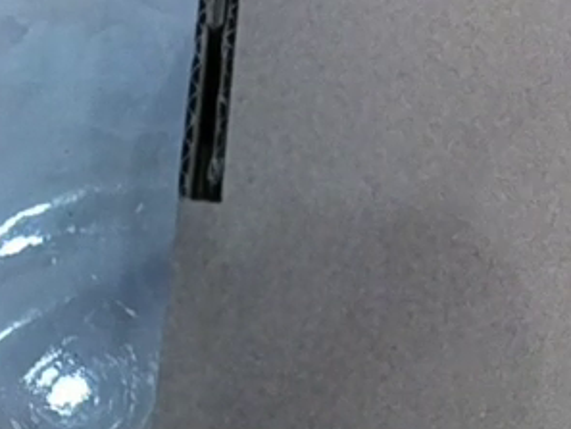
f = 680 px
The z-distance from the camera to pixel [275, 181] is 8 centimetres.
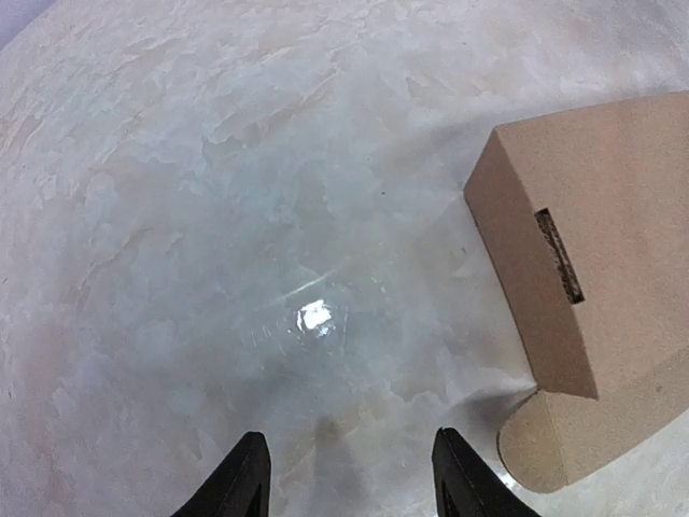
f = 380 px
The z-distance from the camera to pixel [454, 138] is 17 centimetres.
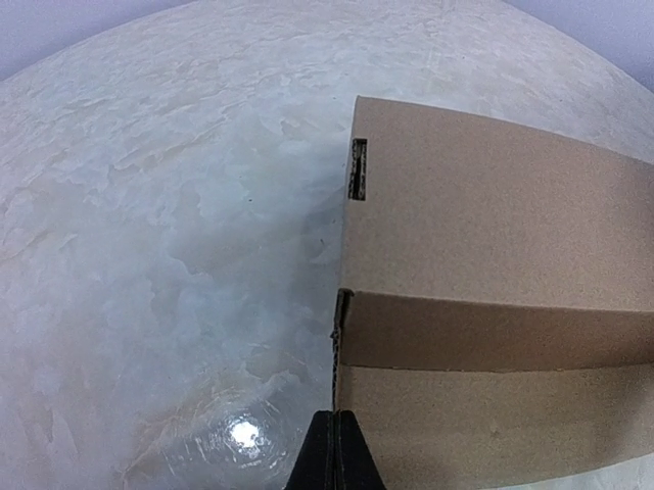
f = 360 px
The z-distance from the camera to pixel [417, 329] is 10 centimetres.
